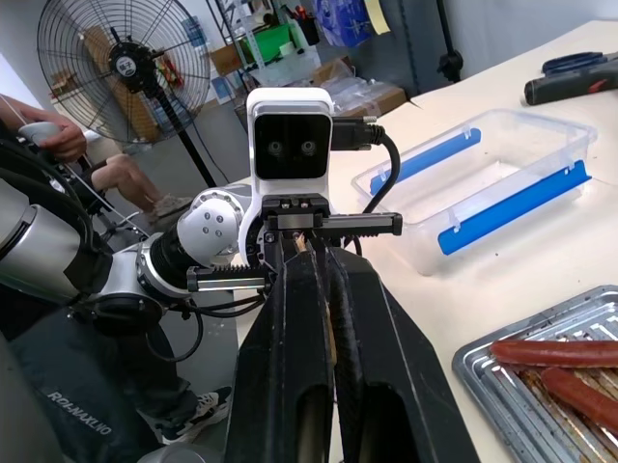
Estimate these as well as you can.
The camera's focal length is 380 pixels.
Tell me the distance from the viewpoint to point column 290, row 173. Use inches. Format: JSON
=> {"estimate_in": 8.1}
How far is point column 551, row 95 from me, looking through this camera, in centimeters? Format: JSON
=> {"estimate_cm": 54.2}
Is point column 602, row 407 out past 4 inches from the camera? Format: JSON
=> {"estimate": true}
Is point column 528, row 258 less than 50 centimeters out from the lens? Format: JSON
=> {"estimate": true}
